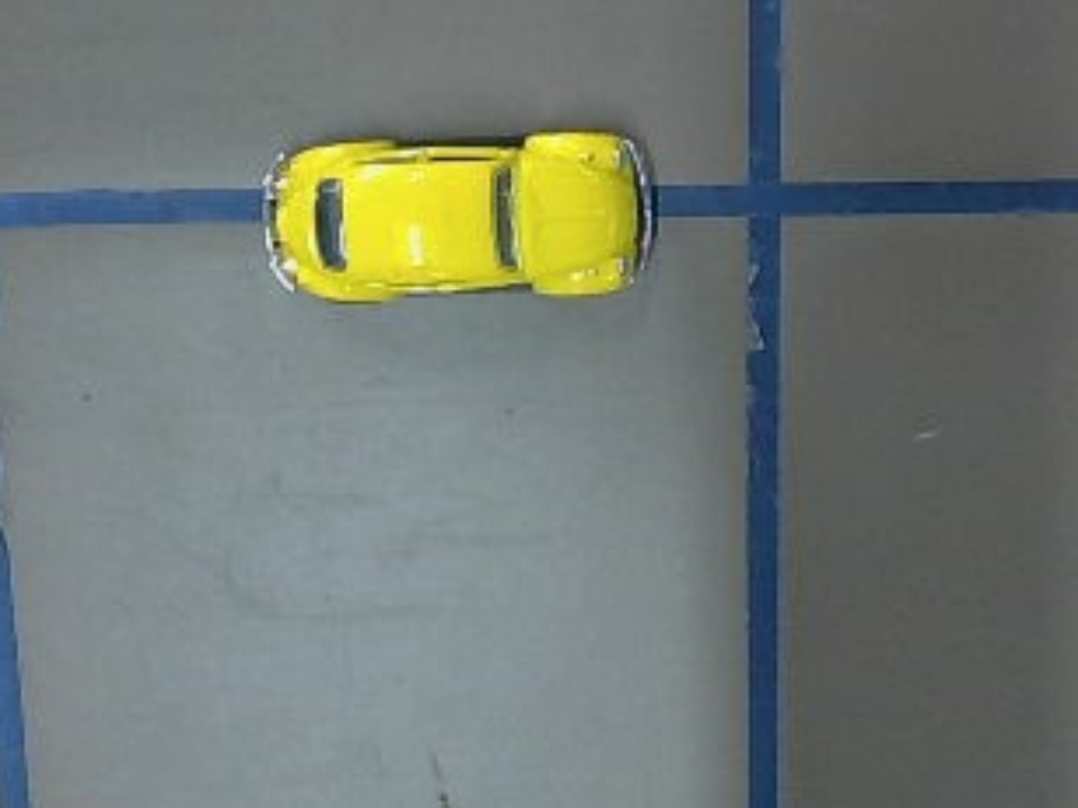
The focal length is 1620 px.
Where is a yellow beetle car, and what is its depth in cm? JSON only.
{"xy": [547, 215], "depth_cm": 46.5}
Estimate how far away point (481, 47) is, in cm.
48.7
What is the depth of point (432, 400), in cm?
50.5
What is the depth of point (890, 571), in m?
0.517
